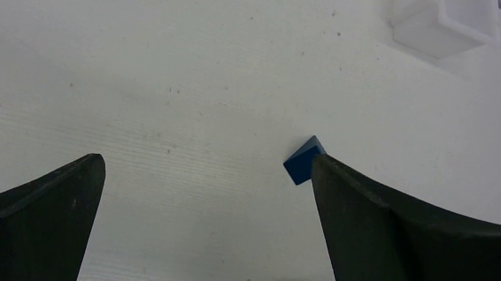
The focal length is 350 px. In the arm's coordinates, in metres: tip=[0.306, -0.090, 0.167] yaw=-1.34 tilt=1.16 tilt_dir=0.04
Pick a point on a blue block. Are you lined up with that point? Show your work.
Blue block: at (299, 164)
Where the gripper would land if lowered straight down: (132, 198)
Error right in the image ≈ 0.169 m
Error up in the image ≈ 0.039 m
Image right, in the arm's axes = (cos(yaw), sin(yaw)) = (cos(-1.34), sin(-1.34)) = (0.229, -0.973)
Image up, in the arm's axes = (-sin(yaw), cos(yaw)) = (0.973, 0.229)
Move = error right * image right + error up * image up = 0.169 * (0.229, -0.973) + 0.039 * (0.973, 0.229) = (0.077, -0.156) m
Goal = tip + move = (0.306, -0.090) + (0.077, -0.156) = (0.383, -0.246) m
Length of the move = sqrt(0.077^2 + (-0.156)^2) = 0.174 m
Lined up (within 0.02 m)? 0.174 >= 0.02, so no
